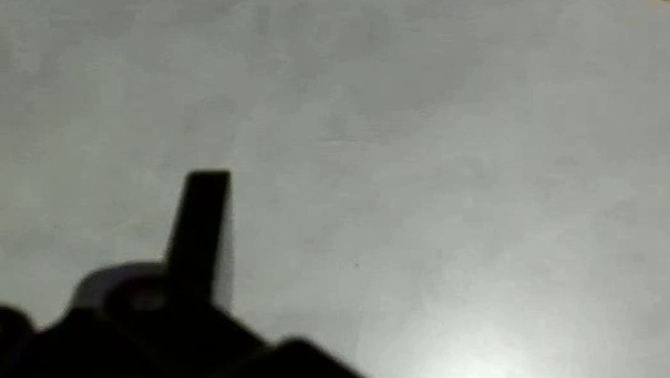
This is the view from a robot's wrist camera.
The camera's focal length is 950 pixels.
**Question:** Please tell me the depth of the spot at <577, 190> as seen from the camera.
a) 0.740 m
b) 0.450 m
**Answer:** b)

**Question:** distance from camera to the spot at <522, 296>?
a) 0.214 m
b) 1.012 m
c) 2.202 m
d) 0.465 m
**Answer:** d)

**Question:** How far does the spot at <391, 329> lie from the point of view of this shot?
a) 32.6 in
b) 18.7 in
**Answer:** b)

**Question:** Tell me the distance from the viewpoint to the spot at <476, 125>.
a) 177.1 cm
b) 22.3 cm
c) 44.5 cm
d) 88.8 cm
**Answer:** c)

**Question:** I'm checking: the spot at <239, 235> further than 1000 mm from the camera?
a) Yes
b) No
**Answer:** b)

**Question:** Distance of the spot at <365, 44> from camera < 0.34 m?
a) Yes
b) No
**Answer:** b)

